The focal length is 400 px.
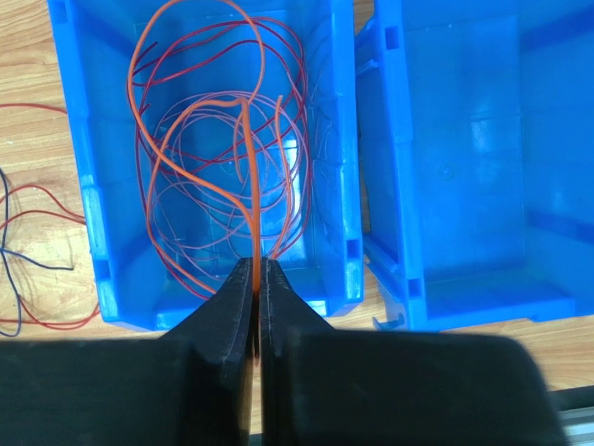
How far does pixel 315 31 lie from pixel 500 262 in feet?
0.81

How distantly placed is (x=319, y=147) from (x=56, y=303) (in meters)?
0.26

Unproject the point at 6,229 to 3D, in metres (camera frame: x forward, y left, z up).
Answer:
(0.308, 0.243, -0.005)

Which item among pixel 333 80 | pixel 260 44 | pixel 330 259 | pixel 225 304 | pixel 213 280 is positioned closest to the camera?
pixel 225 304

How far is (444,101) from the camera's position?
0.32 metres

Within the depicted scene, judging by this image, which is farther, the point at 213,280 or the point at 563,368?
the point at 563,368

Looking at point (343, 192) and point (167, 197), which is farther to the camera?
point (167, 197)

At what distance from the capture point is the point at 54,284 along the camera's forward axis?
12.69 inches

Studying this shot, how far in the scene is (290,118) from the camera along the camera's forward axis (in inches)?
12.02

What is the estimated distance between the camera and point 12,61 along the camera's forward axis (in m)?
0.28

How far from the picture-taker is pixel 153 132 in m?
0.30

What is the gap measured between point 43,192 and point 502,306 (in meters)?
0.37

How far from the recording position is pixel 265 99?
1.012 ft

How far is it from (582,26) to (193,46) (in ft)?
0.84

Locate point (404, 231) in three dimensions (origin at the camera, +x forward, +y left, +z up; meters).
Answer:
(0.226, -0.058, -0.005)

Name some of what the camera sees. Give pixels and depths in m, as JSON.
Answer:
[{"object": "blue bin", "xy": [77, 148], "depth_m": 0.198}]

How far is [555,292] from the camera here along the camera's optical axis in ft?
1.05

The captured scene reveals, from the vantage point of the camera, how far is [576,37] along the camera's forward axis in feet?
0.88
